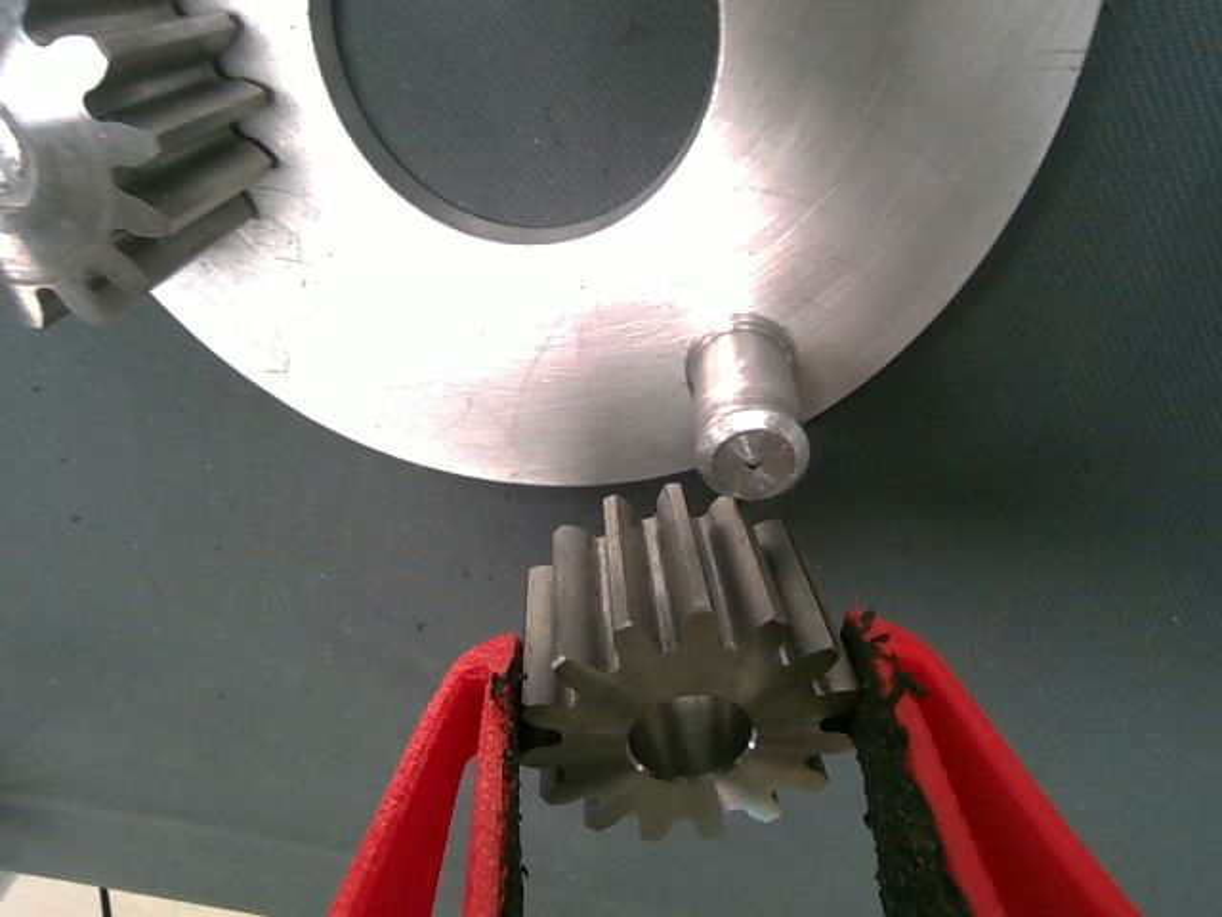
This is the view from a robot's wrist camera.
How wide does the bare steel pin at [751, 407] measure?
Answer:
Somewhere near 1.4 cm.
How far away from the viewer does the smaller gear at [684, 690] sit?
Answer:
Depth: 8.4 cm.
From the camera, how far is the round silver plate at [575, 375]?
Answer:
Approximately 11.6 cm.
